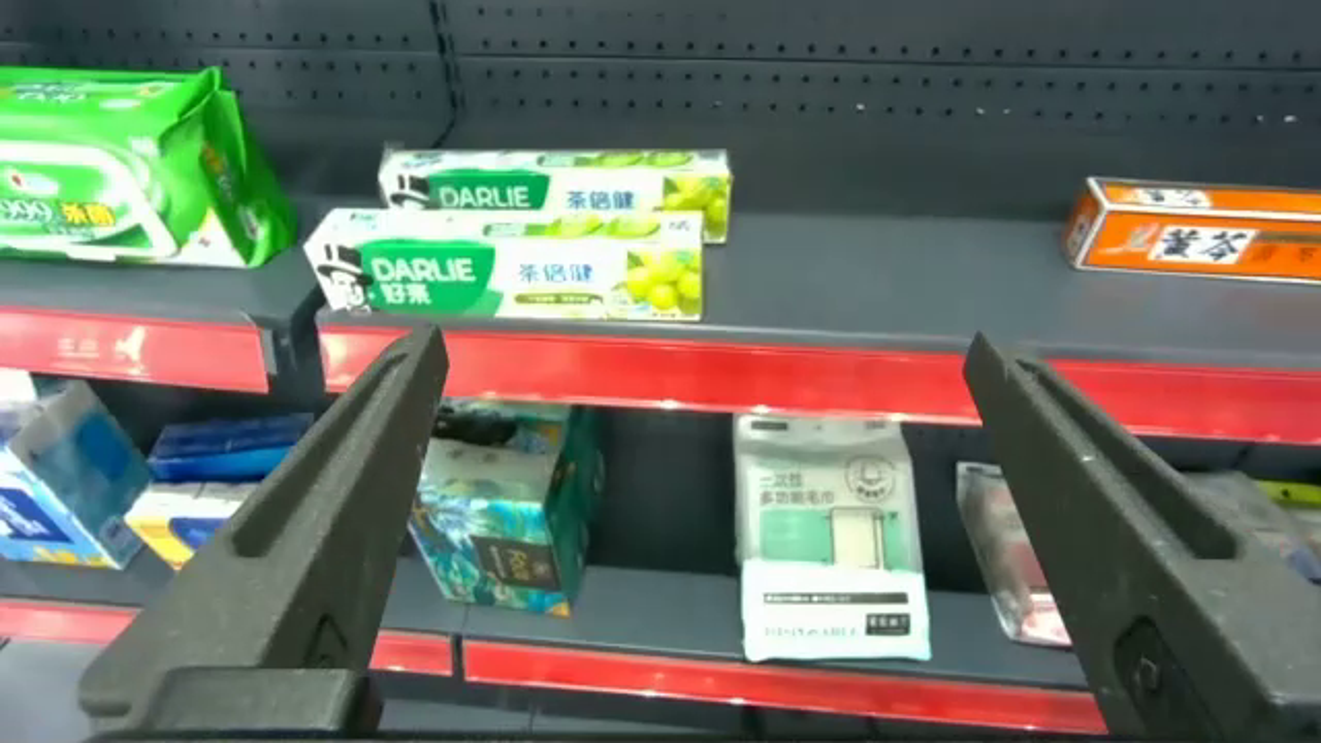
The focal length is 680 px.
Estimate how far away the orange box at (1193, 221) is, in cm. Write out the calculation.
Actual size ≈ 5.1 cm
Endpoints: (1191, 273), (1196, 185)
Apparent size = √((1196 - 1191)² + (273 - 185)²) = 88 px
Depth = focal length × actual size / apparent size = 680 × 5.1 / 88 = 39.4 cm
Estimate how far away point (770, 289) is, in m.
0.40
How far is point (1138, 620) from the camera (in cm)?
8.1
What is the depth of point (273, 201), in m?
0.45
